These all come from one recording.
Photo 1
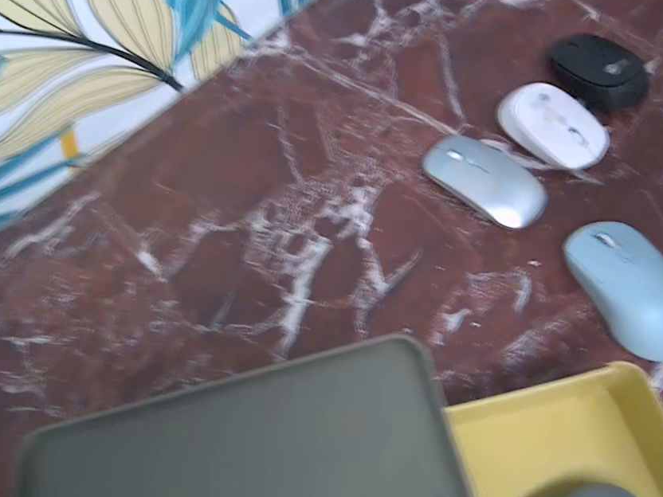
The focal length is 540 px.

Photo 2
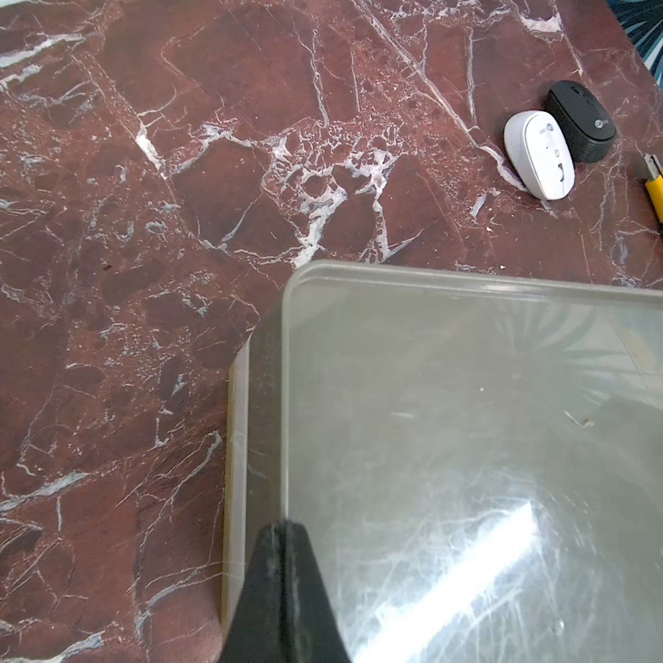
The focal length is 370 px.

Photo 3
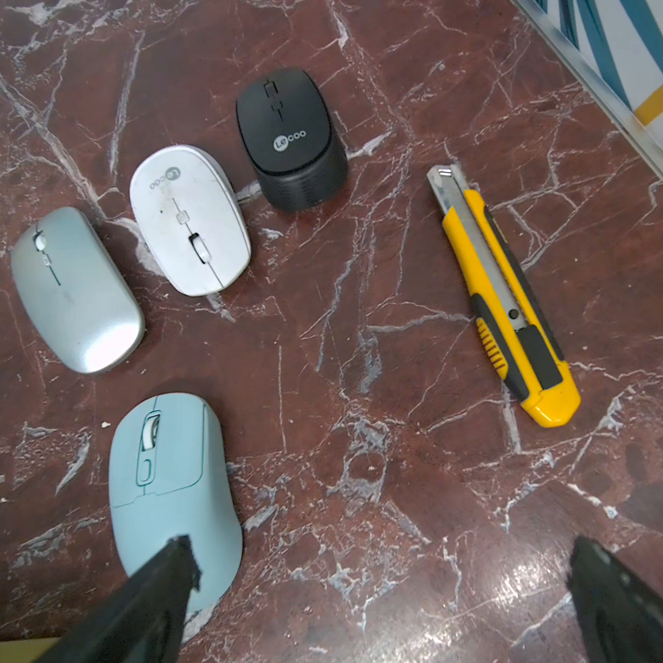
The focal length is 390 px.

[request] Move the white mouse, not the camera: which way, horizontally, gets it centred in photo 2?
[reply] left
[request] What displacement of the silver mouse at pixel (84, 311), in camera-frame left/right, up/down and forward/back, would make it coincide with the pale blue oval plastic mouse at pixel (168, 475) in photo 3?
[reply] right: 0.069 m, down: 0.081 m and back: 0.034 m
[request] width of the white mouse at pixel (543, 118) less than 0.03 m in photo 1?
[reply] no
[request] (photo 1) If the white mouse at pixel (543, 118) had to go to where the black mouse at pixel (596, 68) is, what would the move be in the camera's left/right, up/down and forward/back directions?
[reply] right: 0.060 m, up: 0.048 m and forward: 0.017 m
